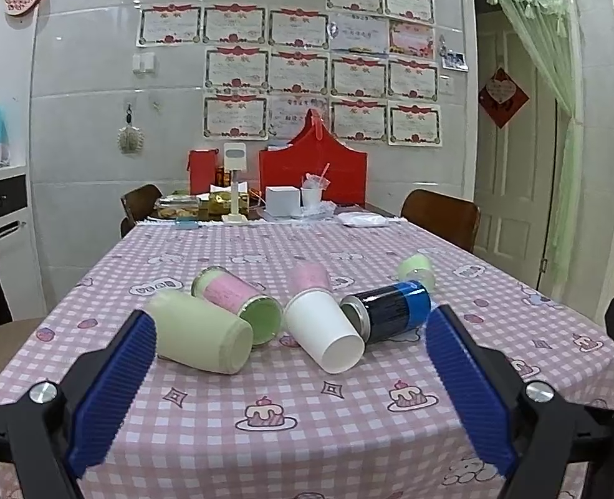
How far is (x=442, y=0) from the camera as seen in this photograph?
153.4 centimetres

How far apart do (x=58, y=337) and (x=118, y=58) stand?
1397 millimetres

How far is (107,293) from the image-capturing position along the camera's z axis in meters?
0.57

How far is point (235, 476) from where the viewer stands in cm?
28.9

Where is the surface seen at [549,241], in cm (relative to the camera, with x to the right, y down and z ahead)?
(161.1, -1.2, 219.3)

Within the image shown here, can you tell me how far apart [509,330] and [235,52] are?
1.46 meters

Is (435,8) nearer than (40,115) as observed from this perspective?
No

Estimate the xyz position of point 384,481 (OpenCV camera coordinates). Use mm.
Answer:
(77, 229, 322)

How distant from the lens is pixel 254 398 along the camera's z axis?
0.36m

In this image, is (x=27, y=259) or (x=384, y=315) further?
(x=27, y=259)

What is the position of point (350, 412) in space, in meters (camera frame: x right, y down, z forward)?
(0.042, 0.156, 0.343)

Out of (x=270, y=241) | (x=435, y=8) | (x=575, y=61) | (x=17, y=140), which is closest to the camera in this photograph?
(x=270, y=241)

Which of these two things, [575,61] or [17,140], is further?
[575,61]

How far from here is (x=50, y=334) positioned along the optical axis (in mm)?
414

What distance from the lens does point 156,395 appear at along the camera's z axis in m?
0.34

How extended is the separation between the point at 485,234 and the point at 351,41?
1.75 metres

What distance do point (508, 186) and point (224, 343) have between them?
2.56 metres

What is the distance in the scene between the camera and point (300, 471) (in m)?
0.30

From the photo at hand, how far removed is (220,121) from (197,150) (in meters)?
0.20

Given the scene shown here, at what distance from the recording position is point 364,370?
0.42 m

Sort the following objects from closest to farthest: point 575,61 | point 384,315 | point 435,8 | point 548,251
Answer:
point 384,315 → point 435,8 → point 575,61 → point 548,251

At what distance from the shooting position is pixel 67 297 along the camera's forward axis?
520mm

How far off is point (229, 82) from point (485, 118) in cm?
188.5
